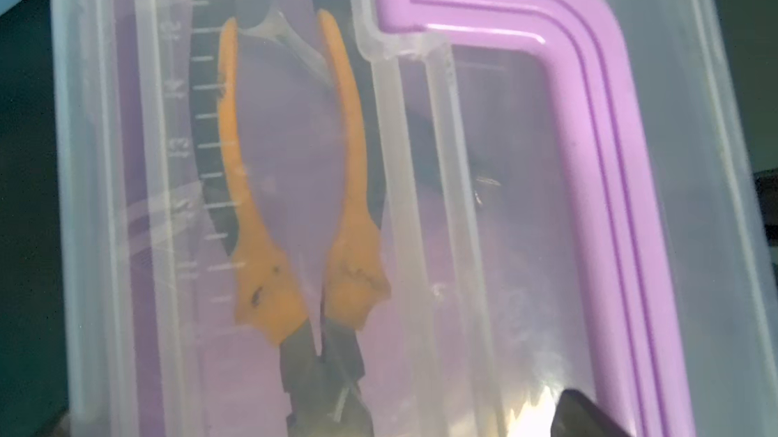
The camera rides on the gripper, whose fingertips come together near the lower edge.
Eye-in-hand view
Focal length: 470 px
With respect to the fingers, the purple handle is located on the right.
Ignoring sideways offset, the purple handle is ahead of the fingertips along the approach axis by 53 millimeters.
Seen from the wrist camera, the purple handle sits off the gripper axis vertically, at 69 millimeters up.
